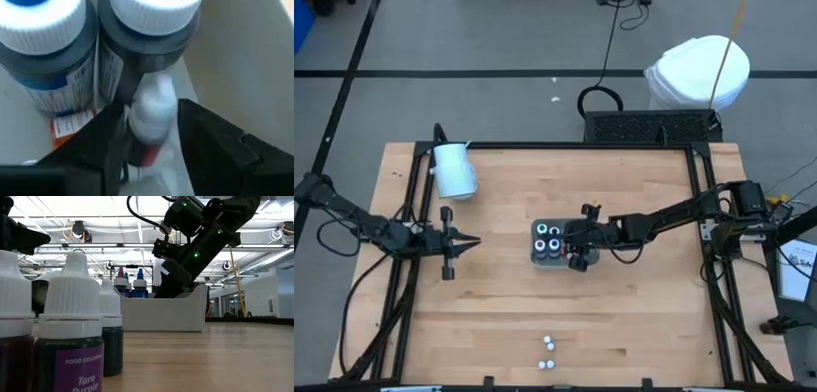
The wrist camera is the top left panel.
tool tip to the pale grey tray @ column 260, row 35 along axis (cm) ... 1.4
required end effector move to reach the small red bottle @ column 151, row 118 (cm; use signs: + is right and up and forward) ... (-0.1, -0.2, -0.4)
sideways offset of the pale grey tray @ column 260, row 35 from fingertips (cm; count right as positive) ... 4.5
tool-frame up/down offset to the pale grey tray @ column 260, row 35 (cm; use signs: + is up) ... 2.6
